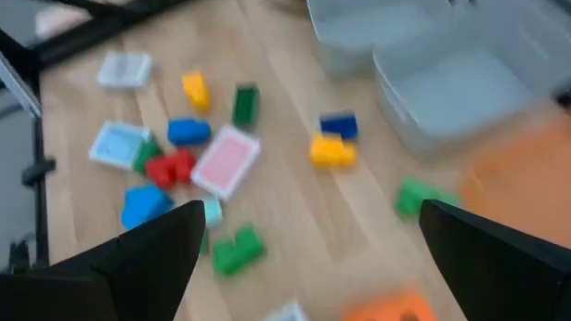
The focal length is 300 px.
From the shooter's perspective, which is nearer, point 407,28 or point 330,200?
point 330,200

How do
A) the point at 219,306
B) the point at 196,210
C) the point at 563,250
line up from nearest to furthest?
the point at 563,250 → the point at 196,210 → the point at 219,306

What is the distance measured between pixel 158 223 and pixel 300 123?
1.206ft

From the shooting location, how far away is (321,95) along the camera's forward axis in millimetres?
452

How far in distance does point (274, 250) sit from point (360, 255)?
104 mm

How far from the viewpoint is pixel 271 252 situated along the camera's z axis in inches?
14.66

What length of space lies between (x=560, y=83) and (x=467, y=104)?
3.66 inches

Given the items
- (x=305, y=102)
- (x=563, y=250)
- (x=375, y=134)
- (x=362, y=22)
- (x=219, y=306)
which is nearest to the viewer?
(x=563, y=250)

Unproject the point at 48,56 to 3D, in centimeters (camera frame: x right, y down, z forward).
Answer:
(-47.0, -20.7, 58.5)

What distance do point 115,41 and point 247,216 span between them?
0.47m

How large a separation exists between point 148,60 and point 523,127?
0.58 metres

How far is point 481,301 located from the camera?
7.8 centimetres

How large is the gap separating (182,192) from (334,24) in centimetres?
36.3

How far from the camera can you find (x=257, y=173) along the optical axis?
1.376 feet

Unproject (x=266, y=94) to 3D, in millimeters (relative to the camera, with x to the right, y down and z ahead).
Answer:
(-31, -104, 471)

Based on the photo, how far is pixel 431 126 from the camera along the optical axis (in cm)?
39.8

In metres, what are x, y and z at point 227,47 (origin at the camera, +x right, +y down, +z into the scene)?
(-0.103, -0.199, 0.527)

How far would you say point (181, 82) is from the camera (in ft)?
1.69

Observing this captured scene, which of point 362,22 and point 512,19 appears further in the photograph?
point 362,22

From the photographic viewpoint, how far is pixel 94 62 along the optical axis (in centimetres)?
57.8

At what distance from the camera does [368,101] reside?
0.43 m

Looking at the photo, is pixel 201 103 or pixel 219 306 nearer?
pixel 219 306

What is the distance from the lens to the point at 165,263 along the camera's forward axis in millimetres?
79
